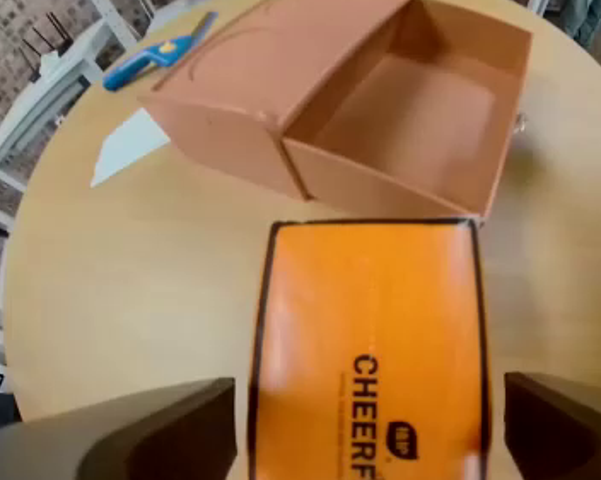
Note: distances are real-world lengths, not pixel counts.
The distance from the point at (480, 359) to the point at (414, 332) is 0.025 m.
The scene depth at the point at (480, 359) is 0.066 m.
Straight-line distance, the point at (270, 381) to the point at (472, 381): 0.066 m.
The distance separating the point at (366, 229) and the point at (282, 277) is roughly 0.036 m.
The camera is separated from the point at (398, 356) by 0.069 m.
In camera coordinates, the point at (366, 229) has a depth of 0.095 m.
